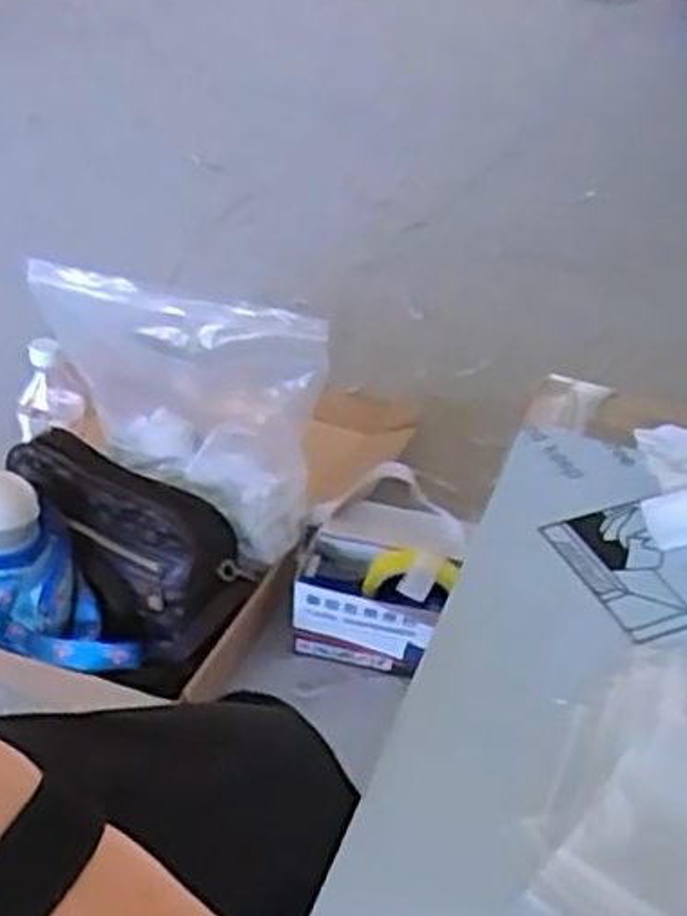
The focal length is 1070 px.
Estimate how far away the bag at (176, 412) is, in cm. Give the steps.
Edges: (28, 286), (328, 349)
Real size ≈ 29.6 cm
Size in the image = √((328 − 28)² + (349 − 286)²) = 307 px
Depth = focal length × real size / size in the image = 1070 × 29.6 / 307 = 103.2 cm
